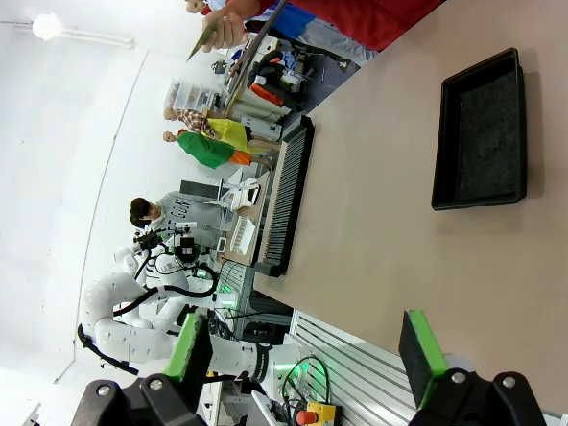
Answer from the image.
Prompt: How far away does point (167, 69) sit from the point where this was shot in m?
Response: 5.42 metres

Prompt: Which has the larger depth value, point (26, 350) or point (521, 45)?
Response: point (26, 350)

Prompt: How much further from the camera does point (94, 54) appear to be than point (566, 236) in m?
Response: 4.58 metres

Prompt: Tell me the distance from the camera to point (89, 371). Measure in m.
Response: 4.35 metres

Prompt: Tell me if point (135, 63) is nearer to the camera than 9 metres. Return a boolean.
Response: true

Prompt: how far is it point (135, 63) to point (26, 350)
Measure in m.
Response: 5.07 metres

Prompt: What is the direct line distance between point (566, 236) and point (521, 45) in m?
Response: 0.25 metres

Prompt: Measure how far point (167, 69) and point (89, 371) are from each other. Measure in m.
Response: 5.12 metres

